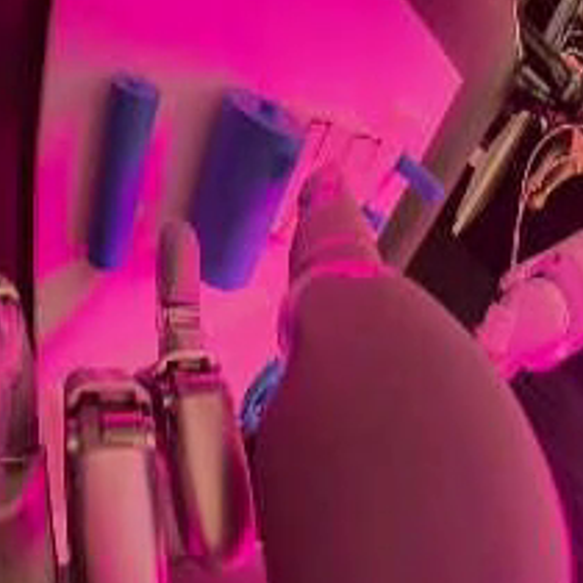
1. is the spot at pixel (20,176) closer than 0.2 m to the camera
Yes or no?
yes
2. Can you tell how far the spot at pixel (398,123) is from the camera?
0.27 m
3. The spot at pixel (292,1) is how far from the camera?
0.13 m
